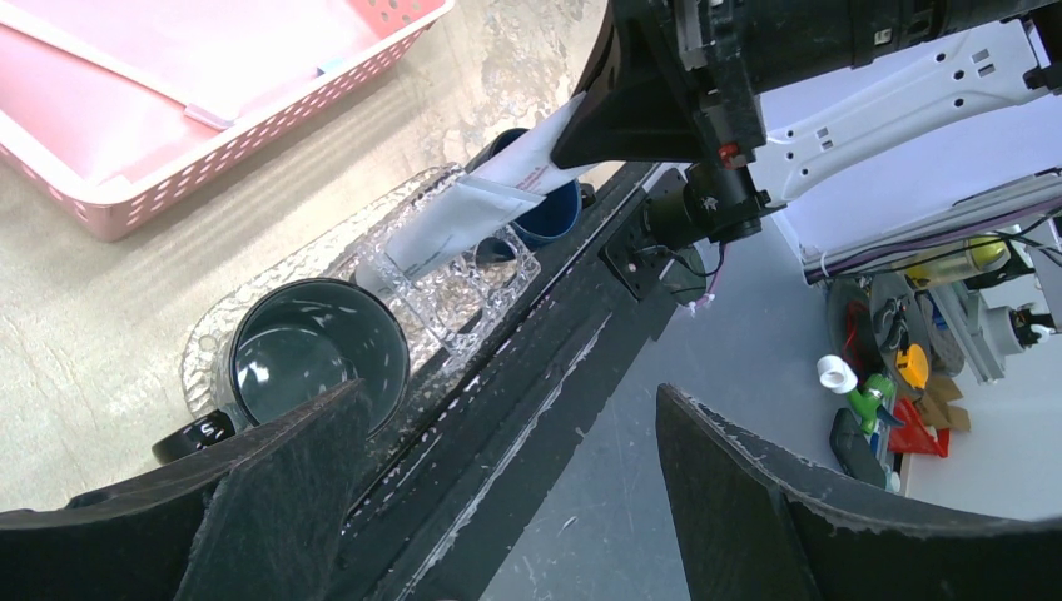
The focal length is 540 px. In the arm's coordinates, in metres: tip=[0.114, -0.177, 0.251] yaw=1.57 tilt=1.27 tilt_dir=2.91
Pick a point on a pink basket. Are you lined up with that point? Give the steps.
Pink basket: at (104, 140)
Spot straight below the gripper: (287, 449)
Offset right in the picture ≈ -0.129 m
Offset up in the picture ≈ 0.168 m
Picture right, in the arm's axes = (cos(yaw), sin(yaw)) = (cos(1.57), sin(1.57)) = (0.001, 1.000)
Picture up, in the arm's axes = (-sin(yaw), cos(yaw)) = (-1.000, 0.001)
Move = offset right × picture right + offset up × picture up = -0.129 × (0.001, 1.000) + 0.168 × (-1.000, 0.001) = (-0.168, -0.129) m
Target = tip + move = (0.114, -0.177) + (-0.168, -0.129) = (-0.054, -0.306) m
Length of the move = √((-0.168)² + (-0.129)²) = 0.212 m
Lined up (within 0.02 m)? 0.212 ≥ 0.02, so no
